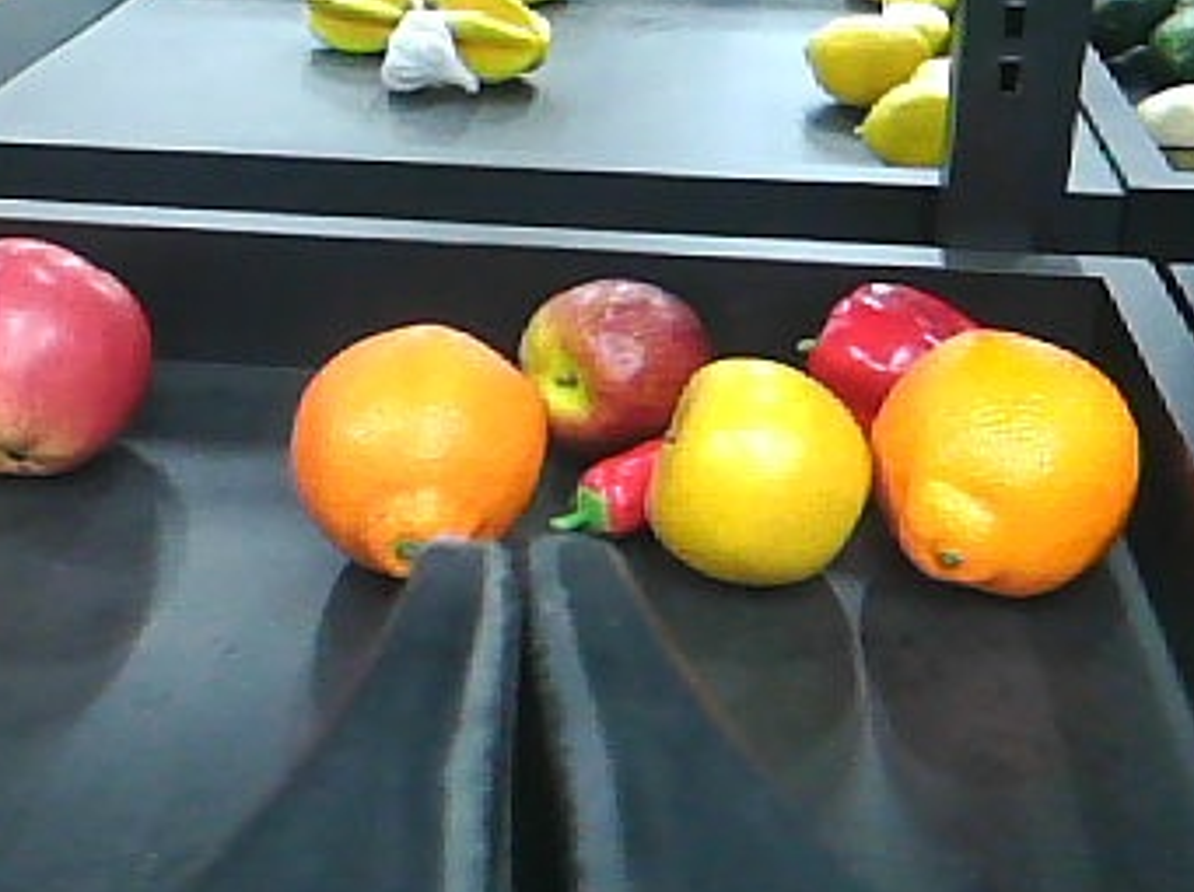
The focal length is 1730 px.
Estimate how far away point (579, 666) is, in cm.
9.6
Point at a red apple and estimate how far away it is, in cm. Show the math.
Pixel: (26, 376)
Edges: (29, 239), (29, 473)
Apparent size = 473 - 239 = 234 px
Real size ~ 9.3 cm
Depth = focal length * real size / apparent size = 1730 * 9.3 / 234 = 68.8 cm
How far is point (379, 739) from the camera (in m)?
0.09
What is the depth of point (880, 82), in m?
1.16
